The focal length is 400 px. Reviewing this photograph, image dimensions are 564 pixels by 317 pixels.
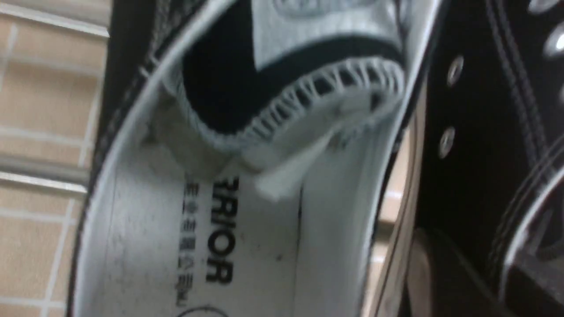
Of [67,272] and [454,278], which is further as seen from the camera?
[67,272]

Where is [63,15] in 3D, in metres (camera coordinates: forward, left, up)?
(0.234, 0.127, 0.086)

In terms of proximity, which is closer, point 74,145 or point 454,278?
point 454,278

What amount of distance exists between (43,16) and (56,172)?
0.307ft

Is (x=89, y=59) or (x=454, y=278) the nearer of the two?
(x=454, y=278)

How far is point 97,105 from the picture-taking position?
0.741 feet

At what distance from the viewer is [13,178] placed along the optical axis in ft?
0.68

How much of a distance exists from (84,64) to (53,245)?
102 millimetres

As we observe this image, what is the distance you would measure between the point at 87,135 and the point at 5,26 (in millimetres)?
79

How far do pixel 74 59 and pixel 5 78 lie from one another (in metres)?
0.04

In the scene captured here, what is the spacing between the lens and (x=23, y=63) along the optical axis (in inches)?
8.75

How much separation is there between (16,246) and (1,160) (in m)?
0.05

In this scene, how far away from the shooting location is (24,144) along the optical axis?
0.699 feet

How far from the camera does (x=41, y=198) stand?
20.9 centimetres

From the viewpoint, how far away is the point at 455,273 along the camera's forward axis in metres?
0.09

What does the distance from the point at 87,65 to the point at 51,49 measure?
0.069 ft

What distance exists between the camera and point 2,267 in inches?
7.76

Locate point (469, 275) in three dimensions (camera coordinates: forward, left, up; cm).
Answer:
(9.4, -4.4, -2.7)

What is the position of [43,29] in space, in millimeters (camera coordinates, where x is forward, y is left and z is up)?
(229, 137, 76)

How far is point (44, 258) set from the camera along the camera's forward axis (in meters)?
0.20

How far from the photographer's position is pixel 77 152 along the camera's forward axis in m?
0.22
